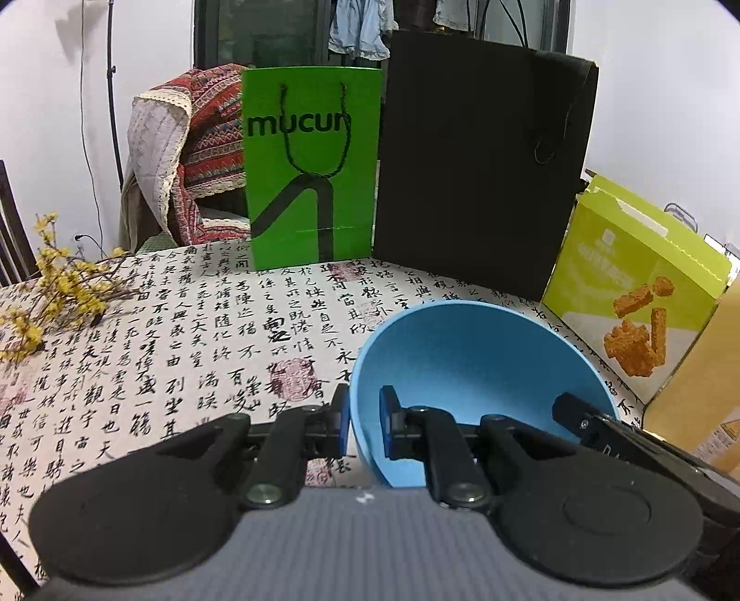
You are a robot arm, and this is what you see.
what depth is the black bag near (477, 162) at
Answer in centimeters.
Roughly 39 cm.
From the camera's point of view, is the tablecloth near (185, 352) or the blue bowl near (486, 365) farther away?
The tablecloth.
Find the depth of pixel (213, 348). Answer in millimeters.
Roughly 354 mm.
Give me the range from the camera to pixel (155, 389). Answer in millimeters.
Roughly 300 mm.
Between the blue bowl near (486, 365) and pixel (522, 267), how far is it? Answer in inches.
Roughly 11 in.
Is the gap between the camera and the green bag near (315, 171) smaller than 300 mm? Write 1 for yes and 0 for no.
0
